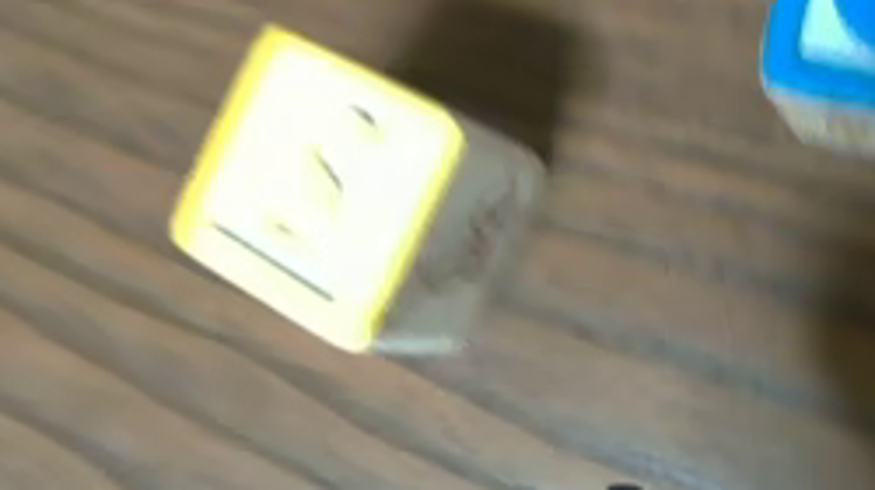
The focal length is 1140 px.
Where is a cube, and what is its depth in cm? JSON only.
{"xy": [355, 201], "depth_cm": 13.3}
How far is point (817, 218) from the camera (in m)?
0.144
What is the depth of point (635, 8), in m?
0.157
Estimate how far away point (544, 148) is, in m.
0.158
